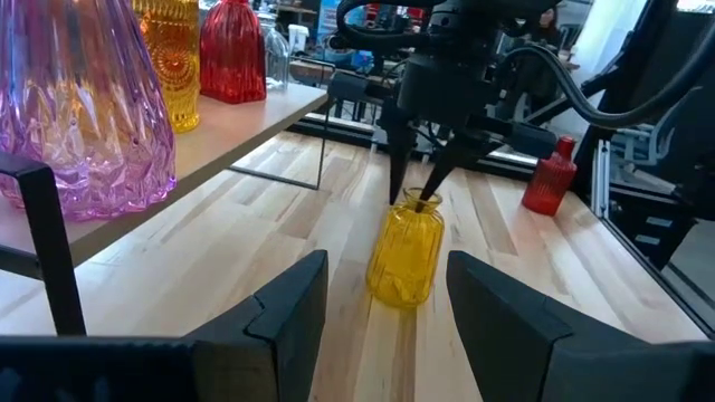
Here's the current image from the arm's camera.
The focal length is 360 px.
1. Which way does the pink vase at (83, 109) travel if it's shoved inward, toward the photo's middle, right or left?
right
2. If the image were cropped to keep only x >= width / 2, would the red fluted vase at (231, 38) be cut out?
yes
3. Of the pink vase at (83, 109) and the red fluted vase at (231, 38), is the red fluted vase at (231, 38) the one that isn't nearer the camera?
yes
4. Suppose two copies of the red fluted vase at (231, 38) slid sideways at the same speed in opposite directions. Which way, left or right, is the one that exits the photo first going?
left
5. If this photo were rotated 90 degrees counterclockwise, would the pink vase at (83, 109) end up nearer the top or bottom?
bottom
